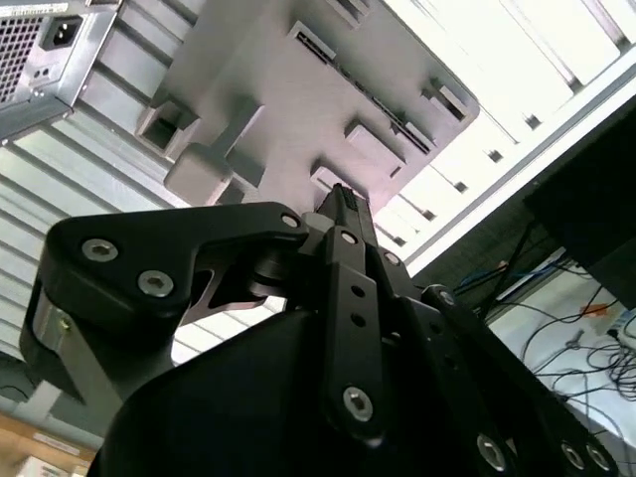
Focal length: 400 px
Verify: the surface at column 342, row 155 has smaller depth from the camera than the surface at column 439, row 34. (yes/no)
no
So which is further, the ram near column 370, row 91 or the surface at column 148, row 373?
the ram near column 370, row 91
What is the distance between the camera and the surface at column 526, row 84?
It's about 31.6 centimeters away.
depth of the surface at column 522, row 93
Somewhere near 32.0 centimeters.
